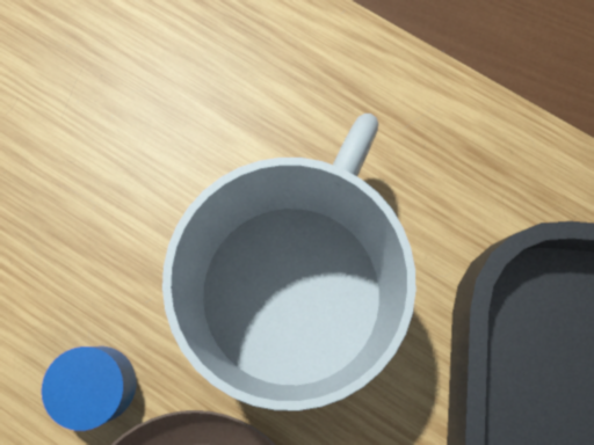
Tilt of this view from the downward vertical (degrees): 11
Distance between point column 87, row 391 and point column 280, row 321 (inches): 4
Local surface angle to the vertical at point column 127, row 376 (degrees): 1
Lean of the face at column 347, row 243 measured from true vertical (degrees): 90
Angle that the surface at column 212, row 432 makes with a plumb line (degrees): 43
